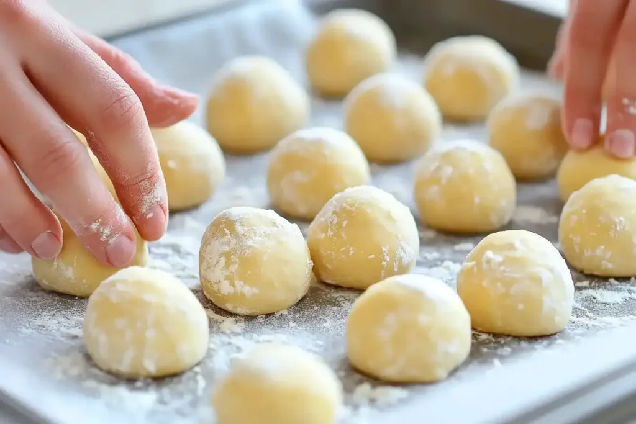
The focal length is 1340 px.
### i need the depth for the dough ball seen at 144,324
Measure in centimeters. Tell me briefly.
Somewhere near 49.7 centimetres.

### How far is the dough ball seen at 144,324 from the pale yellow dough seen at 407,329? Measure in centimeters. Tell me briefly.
Best guess: 9.7 centimetres.

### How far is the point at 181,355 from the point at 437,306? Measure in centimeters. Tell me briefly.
Close to 9.6 centimetres.

